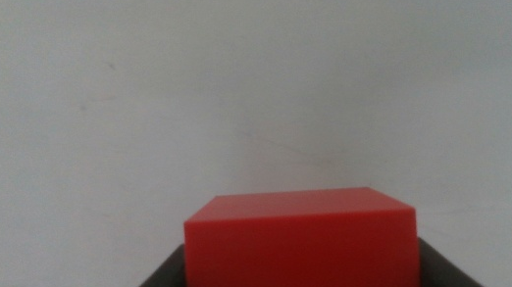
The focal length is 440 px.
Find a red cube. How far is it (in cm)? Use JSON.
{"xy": [303, 260], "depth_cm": 9.9}
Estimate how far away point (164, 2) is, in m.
0.179
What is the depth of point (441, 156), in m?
0.190
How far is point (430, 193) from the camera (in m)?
0.189
